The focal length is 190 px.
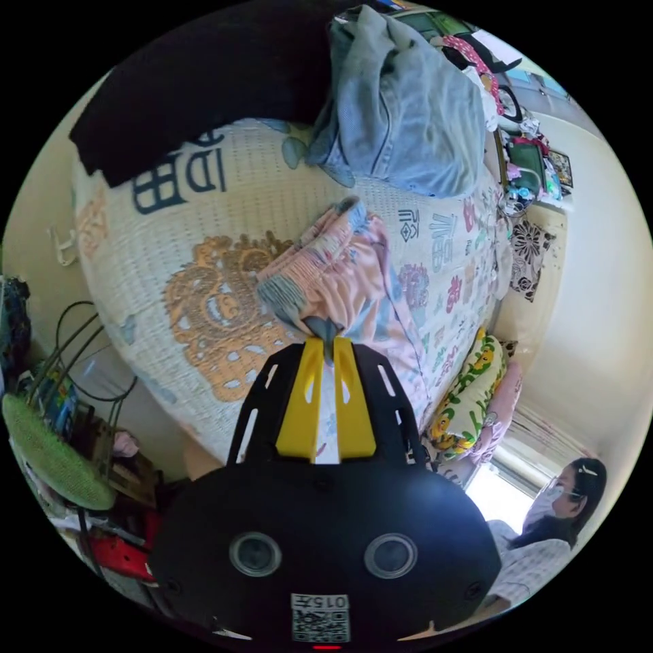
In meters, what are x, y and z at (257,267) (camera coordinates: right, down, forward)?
(-0.061, -0.056, 0.151)

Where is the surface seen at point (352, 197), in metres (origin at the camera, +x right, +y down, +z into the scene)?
(0.025, -0.139, 0.167)

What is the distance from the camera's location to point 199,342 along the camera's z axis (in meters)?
0.141

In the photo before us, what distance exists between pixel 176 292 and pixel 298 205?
12.7 centimetres

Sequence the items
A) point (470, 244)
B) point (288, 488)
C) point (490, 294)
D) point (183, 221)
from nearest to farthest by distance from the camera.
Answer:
1. point (288, 488)
2. point (183, 221)
3. point (470, 244)
4. point (490, 294)

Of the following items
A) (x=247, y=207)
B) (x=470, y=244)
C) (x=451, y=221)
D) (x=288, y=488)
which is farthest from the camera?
(x=470, y=244)

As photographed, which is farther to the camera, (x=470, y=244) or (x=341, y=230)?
(x=470, y=244)

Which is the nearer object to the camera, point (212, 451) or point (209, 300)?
point (209, 300)

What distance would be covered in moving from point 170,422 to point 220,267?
181 mm

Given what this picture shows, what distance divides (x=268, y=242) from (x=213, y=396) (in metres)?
0.154

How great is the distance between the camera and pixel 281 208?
141 millimetres

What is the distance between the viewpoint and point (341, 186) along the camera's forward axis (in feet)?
0.536

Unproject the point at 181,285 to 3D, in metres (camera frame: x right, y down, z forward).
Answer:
(-0.111, -0.036, 0.115)

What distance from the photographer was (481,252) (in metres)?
0.549

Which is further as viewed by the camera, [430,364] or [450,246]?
[430,364]

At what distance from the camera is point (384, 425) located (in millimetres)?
68

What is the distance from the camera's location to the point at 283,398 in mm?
79

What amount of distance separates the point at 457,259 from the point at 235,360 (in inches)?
20.46

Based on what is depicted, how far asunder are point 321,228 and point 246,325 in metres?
0.111

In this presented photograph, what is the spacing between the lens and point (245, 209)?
0.124 meters

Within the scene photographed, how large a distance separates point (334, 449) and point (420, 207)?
0.464 meters

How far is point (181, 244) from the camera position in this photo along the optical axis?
0.340 feet

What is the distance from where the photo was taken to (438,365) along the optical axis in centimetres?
55.2
